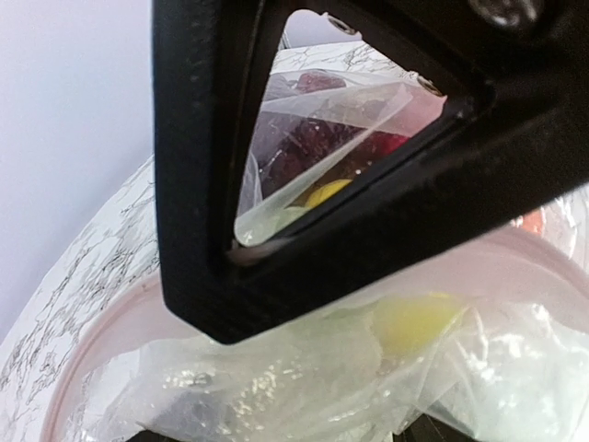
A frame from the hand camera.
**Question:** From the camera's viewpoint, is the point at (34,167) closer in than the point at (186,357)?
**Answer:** no

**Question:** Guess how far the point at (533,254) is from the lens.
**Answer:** ~15.0 centimeters

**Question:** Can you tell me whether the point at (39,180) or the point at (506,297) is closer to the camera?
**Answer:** the point at (506,297)

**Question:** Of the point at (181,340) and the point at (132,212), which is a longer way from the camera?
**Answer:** the point at (132,212)

